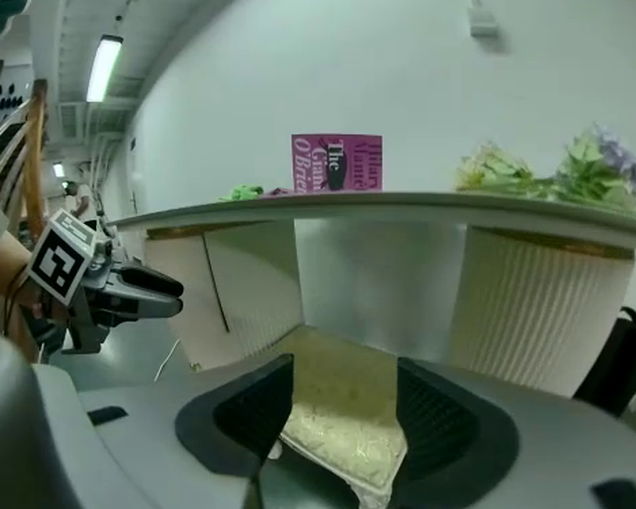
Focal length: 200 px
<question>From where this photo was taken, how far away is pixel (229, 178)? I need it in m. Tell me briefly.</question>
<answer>That's 1.058 m.</answer>
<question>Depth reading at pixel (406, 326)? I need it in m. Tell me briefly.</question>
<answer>Pixel (406, 326) sits about 0.715 m away.</answer>
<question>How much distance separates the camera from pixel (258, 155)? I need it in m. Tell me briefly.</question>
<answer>I'd say 0.905 m.</answer>
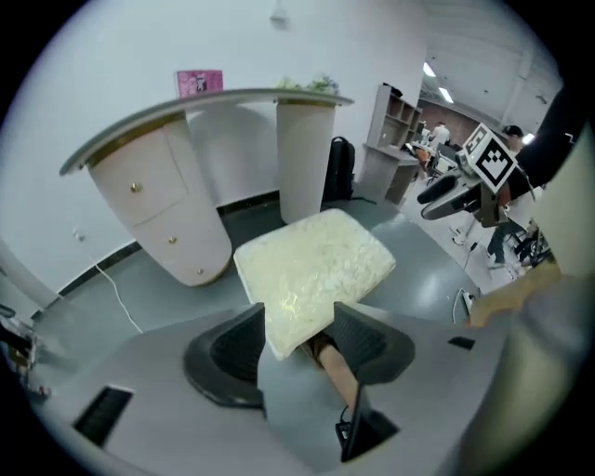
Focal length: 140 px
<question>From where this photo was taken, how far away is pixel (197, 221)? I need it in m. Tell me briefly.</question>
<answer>That's 0.470 m.</answer>
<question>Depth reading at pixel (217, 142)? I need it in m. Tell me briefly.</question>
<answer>Pixel (217, 142) sits about 0.683 m away.</answer>
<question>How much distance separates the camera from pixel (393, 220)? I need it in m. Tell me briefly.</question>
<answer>I'd say 1.061 m.</answer>
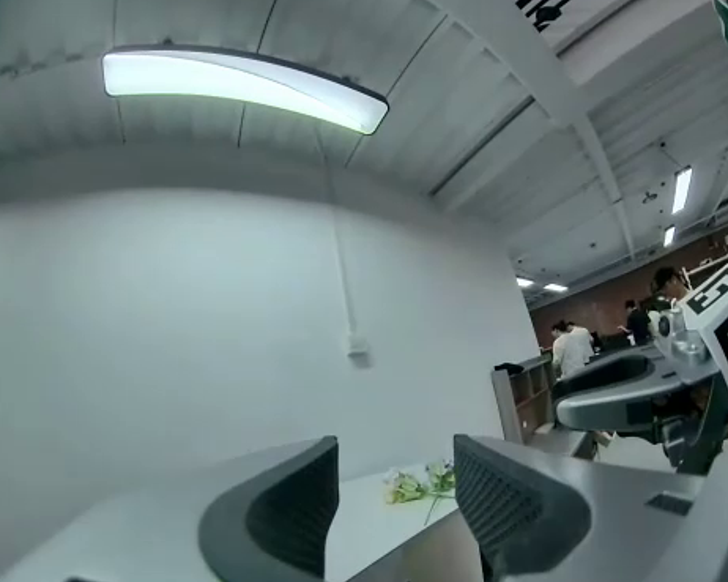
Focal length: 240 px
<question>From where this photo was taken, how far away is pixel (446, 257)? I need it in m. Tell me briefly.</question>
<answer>That's 1.729 m.</answer>
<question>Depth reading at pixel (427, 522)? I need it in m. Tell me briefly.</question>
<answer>Pixel (427, 522) sits about 0.422 m away.</answer>
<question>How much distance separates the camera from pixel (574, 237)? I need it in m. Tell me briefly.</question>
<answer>I'd say 2.903 m.</answer>
